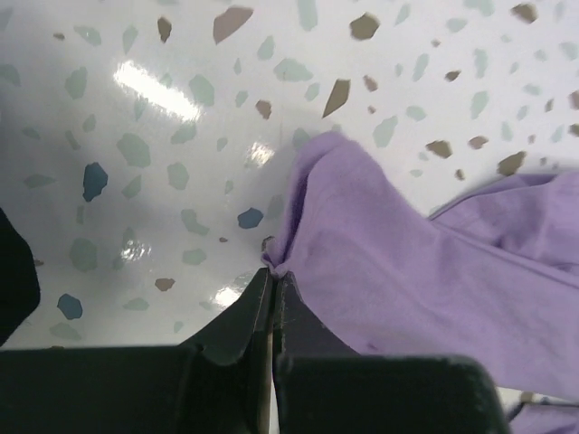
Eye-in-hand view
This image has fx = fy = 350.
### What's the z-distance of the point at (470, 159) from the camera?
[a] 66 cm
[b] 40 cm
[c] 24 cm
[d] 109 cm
[c]

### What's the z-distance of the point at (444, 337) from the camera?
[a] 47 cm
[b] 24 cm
[b]

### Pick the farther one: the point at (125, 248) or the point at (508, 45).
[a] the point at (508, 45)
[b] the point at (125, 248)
[a]

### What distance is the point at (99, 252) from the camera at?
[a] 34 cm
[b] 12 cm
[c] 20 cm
[c]

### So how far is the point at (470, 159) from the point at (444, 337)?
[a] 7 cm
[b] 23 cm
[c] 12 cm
[c]

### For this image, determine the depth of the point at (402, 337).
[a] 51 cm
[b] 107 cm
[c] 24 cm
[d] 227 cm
[c]

